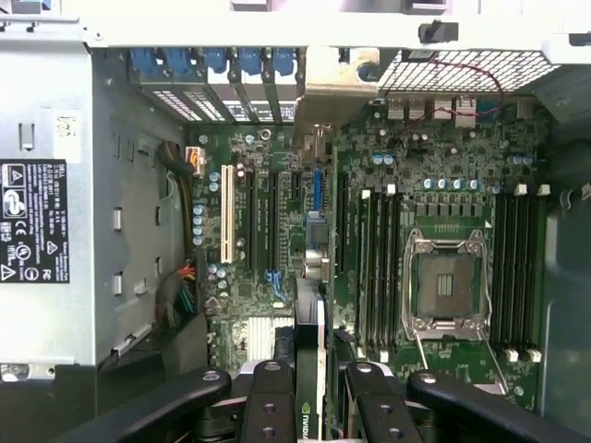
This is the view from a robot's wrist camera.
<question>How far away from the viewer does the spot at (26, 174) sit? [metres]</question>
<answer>0.184 metres</answer>
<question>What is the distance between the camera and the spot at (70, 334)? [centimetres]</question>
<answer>18.9 centimetres</answer>
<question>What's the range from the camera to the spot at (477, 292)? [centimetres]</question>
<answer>32.9 centimetres</answer>
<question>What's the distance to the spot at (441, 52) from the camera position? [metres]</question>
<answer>0.180 metres</answer>
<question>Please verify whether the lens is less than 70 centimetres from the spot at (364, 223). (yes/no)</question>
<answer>yes</answer>
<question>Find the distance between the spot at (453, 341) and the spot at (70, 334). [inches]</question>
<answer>12.0 inches</answer>
